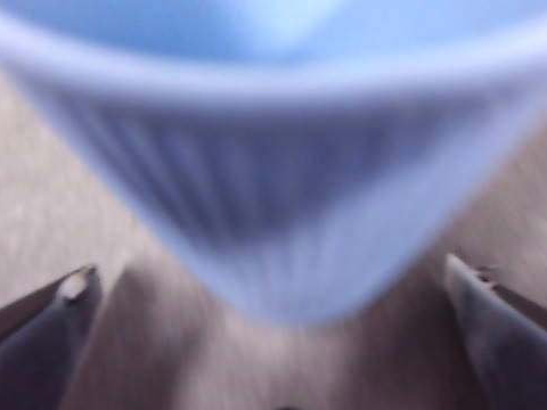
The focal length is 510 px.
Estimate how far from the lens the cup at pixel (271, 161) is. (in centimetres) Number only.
6.1
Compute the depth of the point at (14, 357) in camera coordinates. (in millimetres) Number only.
95
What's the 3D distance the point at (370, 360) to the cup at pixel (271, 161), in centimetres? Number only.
8.0
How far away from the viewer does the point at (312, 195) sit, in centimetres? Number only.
7.0
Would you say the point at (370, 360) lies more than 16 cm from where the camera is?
no
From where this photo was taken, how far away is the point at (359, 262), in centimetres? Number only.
9.3
